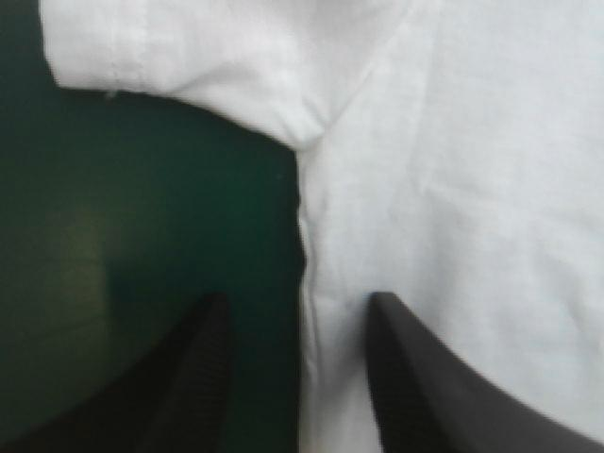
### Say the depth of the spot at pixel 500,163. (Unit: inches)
approx. 4.7 inches

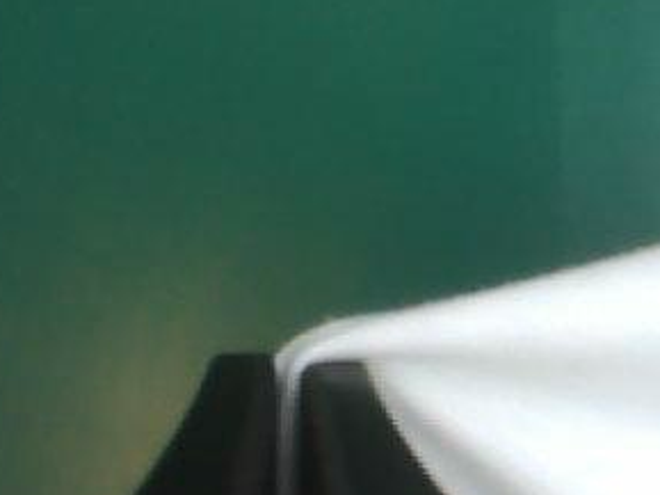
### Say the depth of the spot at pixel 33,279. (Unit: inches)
approx. 8.1 inches

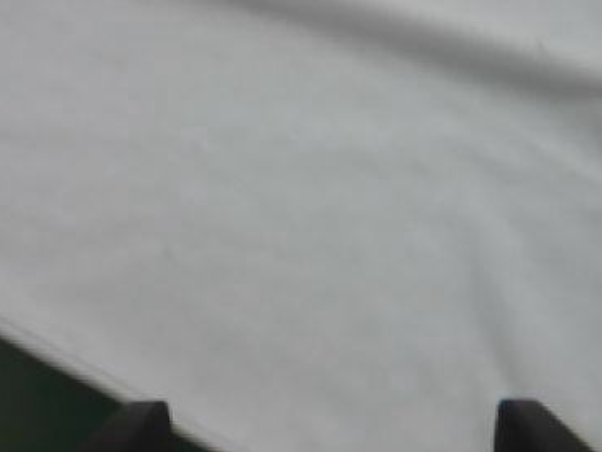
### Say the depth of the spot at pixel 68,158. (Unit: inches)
approx. 12.2 inches

